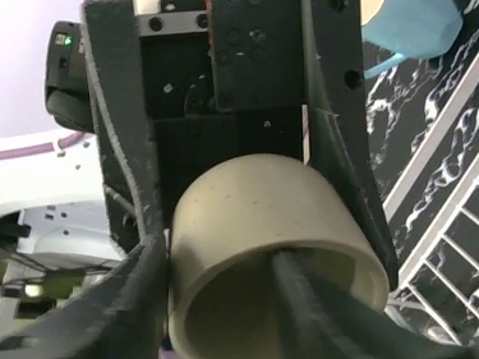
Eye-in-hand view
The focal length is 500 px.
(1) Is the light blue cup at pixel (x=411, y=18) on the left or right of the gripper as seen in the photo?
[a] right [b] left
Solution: a
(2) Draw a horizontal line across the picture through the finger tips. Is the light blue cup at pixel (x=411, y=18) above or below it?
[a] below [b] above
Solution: b
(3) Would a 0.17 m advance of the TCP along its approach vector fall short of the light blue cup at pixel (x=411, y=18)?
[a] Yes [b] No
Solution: a
